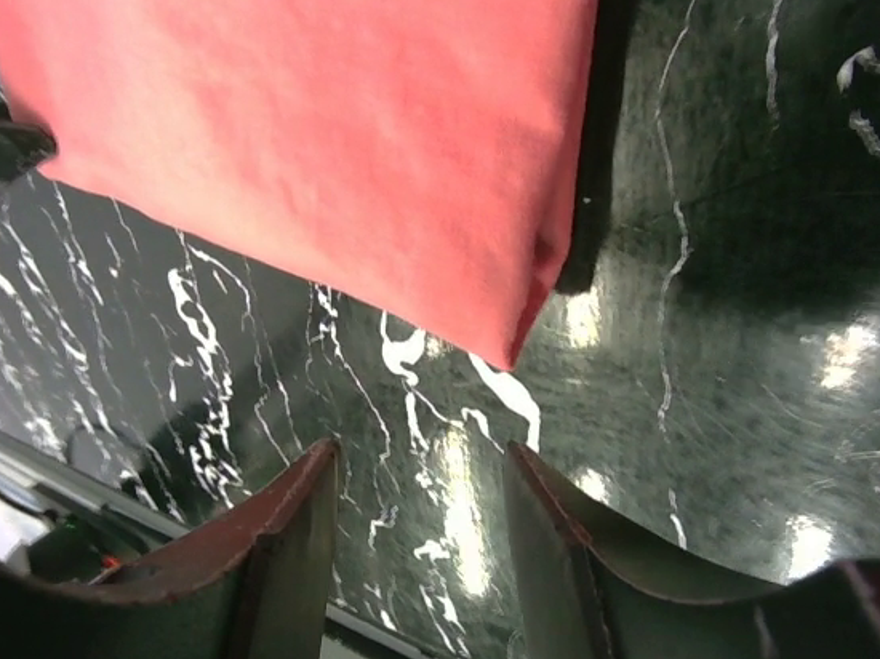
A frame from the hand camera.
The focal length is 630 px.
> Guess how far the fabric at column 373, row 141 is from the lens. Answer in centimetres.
The camera sees the fabric at a depth of 15.7 cm.
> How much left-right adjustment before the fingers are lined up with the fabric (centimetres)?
The side-to-side move that centers the gripper on the fabric is 1.1 cm left.
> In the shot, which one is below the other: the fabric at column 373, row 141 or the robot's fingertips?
In the shot, the robot's fingertips are below the fabric at column 373, row 141.
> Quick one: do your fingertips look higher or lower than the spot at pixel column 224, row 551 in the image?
In the image, the fingertips appear higher than the spot at pixel column 224, row 551.
